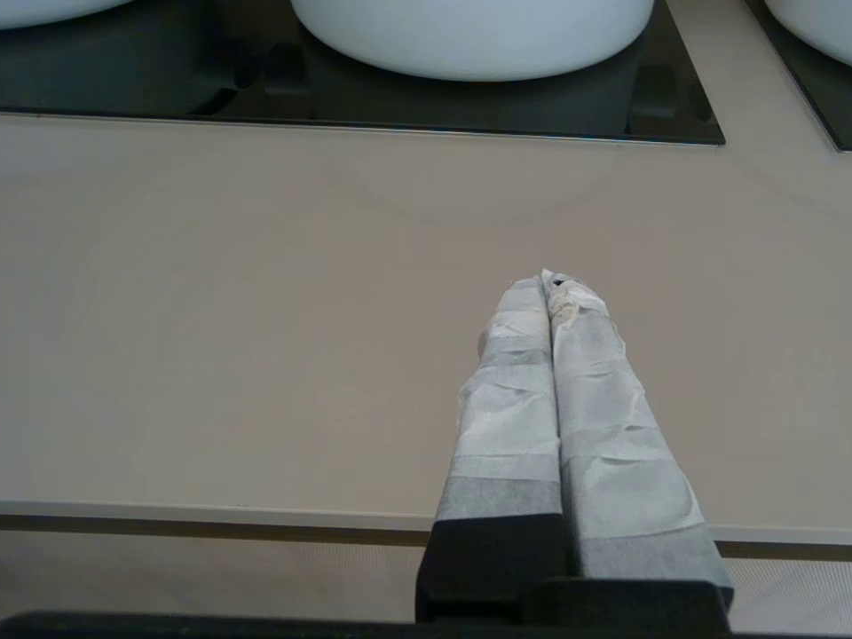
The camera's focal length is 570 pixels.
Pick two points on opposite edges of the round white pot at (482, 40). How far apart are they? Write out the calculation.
True span ≈ 22.6 cm
Edges: (323, 40), (632, 40)
Span in the image = 632 - 323 = 309 px
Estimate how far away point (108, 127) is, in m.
0.34
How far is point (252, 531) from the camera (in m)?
0.20
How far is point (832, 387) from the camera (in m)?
0.24
